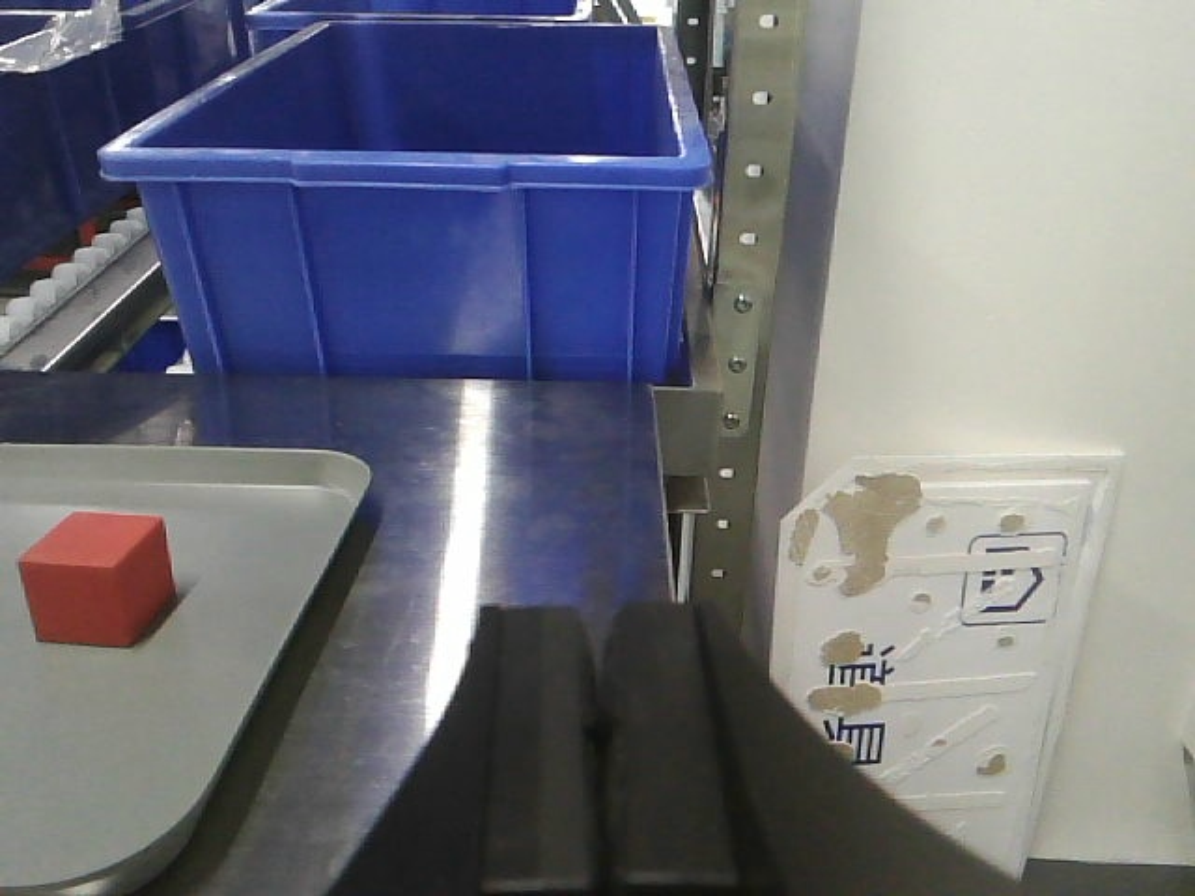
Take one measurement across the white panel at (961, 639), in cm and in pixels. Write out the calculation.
Real size ~ 31.2 cm
Edge pixels: (776, 596), (1073, 666)
Size in the image = sqrt((1073 - 776)**2 + (666 - 596)**2) = 305 px
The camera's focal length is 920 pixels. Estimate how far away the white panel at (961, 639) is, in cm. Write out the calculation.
Depth = focal length * real size / size in the image = 920 * 31.2 / 305 = 94.1 cm
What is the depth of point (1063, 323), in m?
0.798
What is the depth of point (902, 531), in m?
0.854
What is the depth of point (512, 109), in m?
0.940
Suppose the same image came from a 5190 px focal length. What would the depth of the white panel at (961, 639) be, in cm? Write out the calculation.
Depth = focal length * real size / size in the image = 5190 * 31.2 / 305 = 530.9 cm
